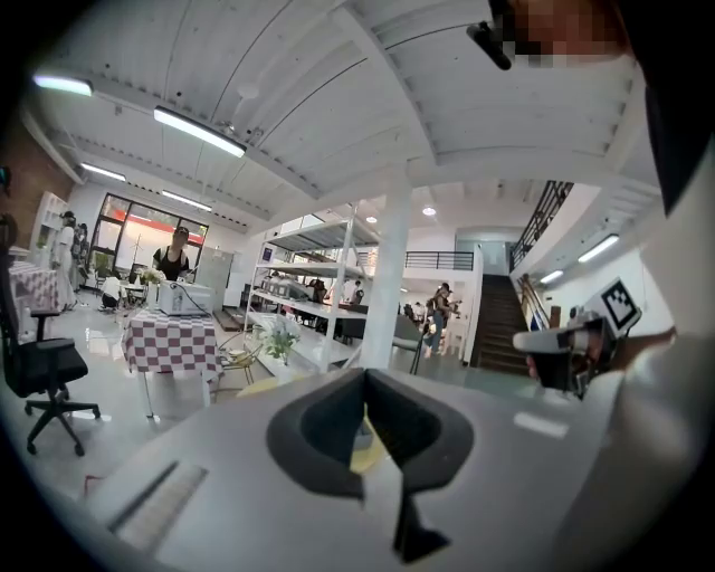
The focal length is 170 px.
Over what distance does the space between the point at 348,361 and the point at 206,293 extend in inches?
57.25

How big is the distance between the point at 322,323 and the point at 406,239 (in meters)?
1.726

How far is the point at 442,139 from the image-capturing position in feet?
4.312

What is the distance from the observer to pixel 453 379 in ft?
6.802

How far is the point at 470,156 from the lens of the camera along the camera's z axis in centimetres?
132.4

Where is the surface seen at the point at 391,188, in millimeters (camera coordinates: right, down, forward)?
(351, -1125, 1787)

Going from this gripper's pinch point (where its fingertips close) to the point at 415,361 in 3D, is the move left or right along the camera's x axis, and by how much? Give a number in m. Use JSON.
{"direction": "right", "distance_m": 0.654}

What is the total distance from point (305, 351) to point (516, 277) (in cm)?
651.9

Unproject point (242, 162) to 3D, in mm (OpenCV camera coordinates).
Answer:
(-1852, -1922, 1974)

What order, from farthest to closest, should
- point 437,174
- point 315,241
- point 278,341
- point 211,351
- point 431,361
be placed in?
point 431,361
point 315,241
point 437,174
point 211,351
point 278,341

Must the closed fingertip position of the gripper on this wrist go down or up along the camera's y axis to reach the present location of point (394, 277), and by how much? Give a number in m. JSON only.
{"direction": "up", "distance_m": 0.126}

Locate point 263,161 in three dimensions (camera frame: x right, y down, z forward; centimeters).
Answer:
(-134.1, -169.2, 180.9)

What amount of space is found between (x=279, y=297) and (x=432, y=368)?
253.4 centimetres

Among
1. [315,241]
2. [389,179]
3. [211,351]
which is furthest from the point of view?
[315,241]

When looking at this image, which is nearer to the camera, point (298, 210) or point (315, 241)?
point (315, 241)

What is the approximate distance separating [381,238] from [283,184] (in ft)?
7.381

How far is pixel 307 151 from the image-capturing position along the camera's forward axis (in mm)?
1794

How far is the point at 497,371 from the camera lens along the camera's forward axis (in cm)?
231.6

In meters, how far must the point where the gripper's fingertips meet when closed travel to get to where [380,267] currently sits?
1.598

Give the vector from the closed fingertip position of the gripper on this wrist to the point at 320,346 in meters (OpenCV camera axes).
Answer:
(-0.456, 0.622, 1.635)

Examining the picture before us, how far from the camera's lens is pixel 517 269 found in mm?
4439

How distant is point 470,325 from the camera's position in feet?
8.877

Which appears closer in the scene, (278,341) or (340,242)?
(278,341)

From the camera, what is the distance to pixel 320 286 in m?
2.759

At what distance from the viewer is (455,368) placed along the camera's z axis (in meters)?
2.497

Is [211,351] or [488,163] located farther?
[488,163]

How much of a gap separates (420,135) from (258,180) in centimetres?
274.9
